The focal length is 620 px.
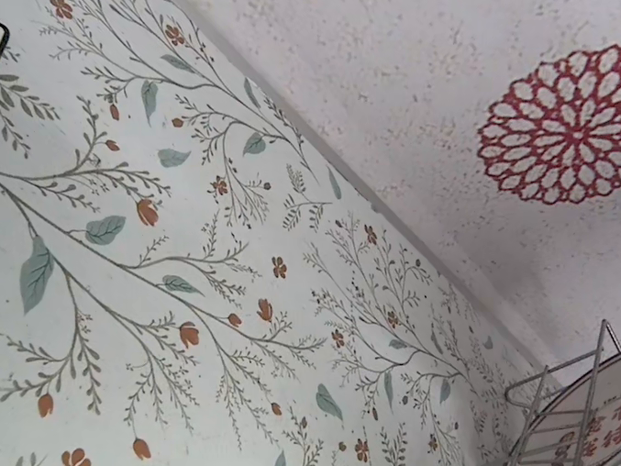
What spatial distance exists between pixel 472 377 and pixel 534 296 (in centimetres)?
18.7

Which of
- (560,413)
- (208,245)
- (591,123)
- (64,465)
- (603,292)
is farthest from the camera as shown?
(603,292)

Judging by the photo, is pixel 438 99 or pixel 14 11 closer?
pixel 14 11

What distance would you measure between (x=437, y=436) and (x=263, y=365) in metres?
0.217

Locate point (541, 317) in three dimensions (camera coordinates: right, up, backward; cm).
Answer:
(29.1, -10.6, -80.1)

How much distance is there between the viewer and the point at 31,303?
29.5 centimetres

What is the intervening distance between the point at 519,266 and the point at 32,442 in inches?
23.42

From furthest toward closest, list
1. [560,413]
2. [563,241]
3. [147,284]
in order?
[563,241] → [560,413] → [147,284]

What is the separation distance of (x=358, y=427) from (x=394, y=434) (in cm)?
5.2

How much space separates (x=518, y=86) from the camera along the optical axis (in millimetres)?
566

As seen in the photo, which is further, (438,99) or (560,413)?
(560,413)

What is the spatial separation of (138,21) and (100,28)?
37 mm

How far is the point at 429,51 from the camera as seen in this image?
546 millimetres

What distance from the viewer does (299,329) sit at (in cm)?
44.5

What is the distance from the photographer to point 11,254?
0.296 m

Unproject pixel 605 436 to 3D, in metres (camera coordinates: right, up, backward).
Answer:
(0.247, -0.163, -0.524)

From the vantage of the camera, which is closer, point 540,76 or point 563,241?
point 540,76

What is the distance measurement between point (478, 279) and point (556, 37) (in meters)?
0.297

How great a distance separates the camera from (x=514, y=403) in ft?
2.239

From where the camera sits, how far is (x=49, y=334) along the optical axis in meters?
0.296

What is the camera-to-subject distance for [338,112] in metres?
0.594

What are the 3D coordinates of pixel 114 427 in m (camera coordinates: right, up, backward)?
(-0.102, -0.094, -0.303)

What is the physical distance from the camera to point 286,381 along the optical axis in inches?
16.32
